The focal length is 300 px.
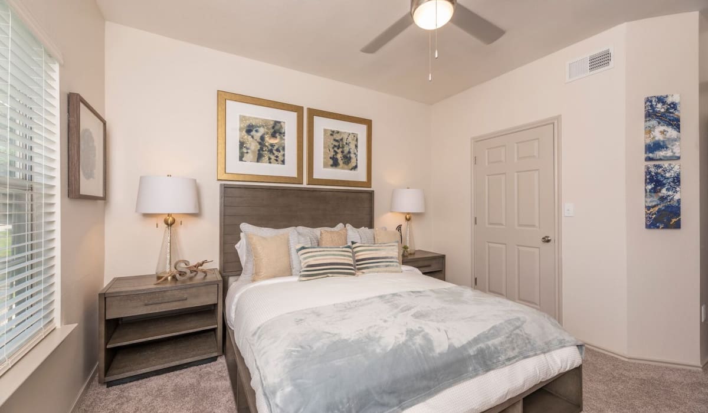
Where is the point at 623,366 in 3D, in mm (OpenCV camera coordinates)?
(2063, 1227, 2322)

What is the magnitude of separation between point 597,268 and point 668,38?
188 cm

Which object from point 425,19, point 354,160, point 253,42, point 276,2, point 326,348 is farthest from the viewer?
point 354,160

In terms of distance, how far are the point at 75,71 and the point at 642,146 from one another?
4.09 meters

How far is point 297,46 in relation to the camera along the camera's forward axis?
275 centimetres

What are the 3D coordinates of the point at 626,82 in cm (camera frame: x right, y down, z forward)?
(219, -100, 243)

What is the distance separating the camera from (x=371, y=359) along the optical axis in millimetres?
1150

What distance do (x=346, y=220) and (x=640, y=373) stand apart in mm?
2713

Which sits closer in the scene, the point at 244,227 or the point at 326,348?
the point at 326,348

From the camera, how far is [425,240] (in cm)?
412

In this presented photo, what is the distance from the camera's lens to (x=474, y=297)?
186cm

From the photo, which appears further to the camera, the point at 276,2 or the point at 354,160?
the point at 354,160

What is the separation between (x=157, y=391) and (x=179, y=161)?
176 cm

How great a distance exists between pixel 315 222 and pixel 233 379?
160cm

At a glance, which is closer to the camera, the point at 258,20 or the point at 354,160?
the point at 258,20

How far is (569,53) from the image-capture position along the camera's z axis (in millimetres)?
2775

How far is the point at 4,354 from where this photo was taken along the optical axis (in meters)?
1.19

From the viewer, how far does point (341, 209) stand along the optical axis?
3.39 meters

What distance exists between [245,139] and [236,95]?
413 mm

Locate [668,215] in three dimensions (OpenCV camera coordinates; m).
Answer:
(2.39, 0.07, 2.31)

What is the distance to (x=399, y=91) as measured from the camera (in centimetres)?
376

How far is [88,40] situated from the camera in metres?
2.09

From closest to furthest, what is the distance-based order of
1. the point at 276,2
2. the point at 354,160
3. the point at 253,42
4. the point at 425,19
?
the point at 425,19, the point at 276,2, the point at 253,42, the point at 354,160
